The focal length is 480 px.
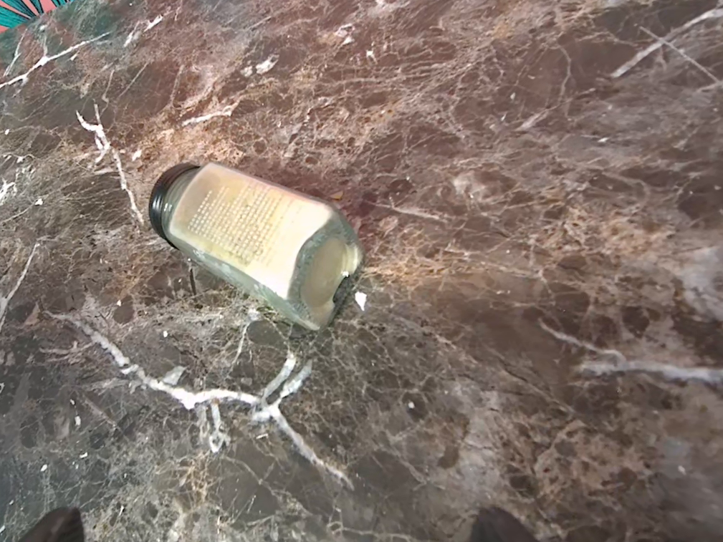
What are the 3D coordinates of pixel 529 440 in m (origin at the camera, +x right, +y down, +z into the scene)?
(0.054, 0.053, 0.176)

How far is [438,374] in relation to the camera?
0.635ft

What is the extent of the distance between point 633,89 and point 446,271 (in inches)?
3.98

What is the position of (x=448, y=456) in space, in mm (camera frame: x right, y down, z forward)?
(29, 61, 181)

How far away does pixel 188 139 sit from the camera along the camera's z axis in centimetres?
30.7

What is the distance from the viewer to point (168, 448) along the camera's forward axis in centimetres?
21.7

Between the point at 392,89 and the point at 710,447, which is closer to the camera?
the point at 710,447

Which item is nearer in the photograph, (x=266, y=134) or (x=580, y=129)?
(x=580, y=129)

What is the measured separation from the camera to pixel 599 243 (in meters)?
0.196

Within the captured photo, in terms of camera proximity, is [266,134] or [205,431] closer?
[205,431]

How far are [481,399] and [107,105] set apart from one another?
351mm

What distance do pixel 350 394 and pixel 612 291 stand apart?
0.100 meters

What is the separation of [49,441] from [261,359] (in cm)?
13.8

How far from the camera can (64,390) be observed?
25.4 cm

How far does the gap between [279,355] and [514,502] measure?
0.104 m

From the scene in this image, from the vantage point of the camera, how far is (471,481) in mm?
176

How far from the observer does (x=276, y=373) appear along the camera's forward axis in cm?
21.5

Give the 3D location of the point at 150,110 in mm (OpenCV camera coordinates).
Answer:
(-159, -112, 336)

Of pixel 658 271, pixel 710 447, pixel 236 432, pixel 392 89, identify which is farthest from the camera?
pixel 392 89

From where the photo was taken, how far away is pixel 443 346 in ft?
0.647

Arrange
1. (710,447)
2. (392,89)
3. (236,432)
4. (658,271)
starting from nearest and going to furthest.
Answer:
(710,447), (658,271), (236,432), (392,89)

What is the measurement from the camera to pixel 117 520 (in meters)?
0.210

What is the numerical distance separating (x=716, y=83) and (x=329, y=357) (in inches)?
6.93
